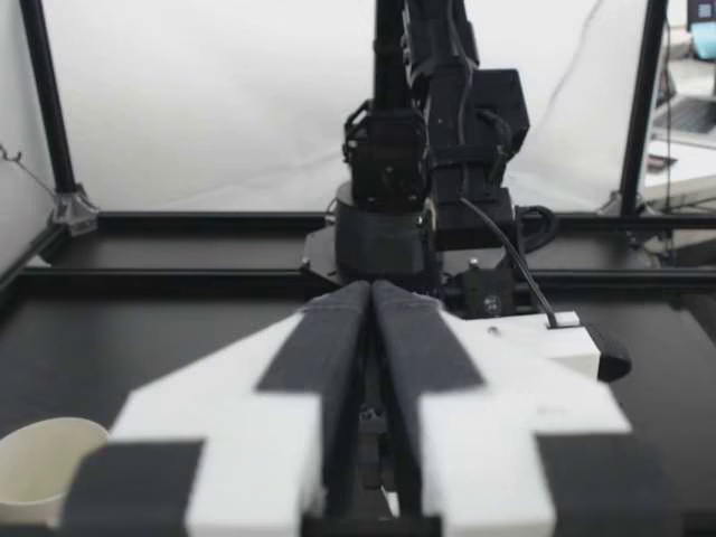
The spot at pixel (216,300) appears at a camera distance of 70.2cm.
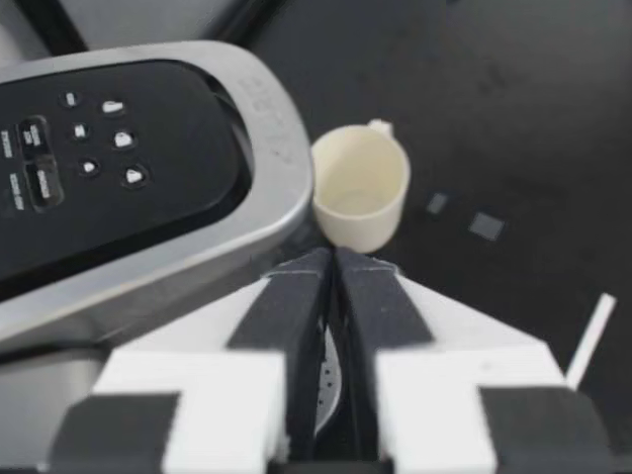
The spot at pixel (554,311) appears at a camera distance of 48.3cm.
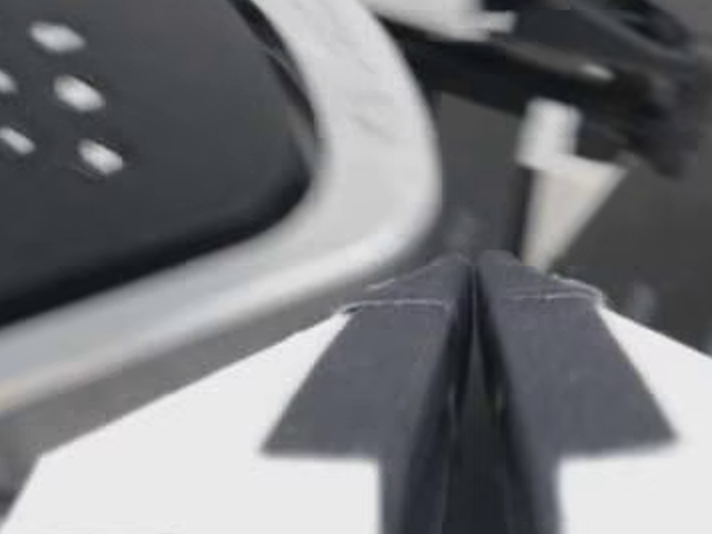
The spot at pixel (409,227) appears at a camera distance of 23.7cm.
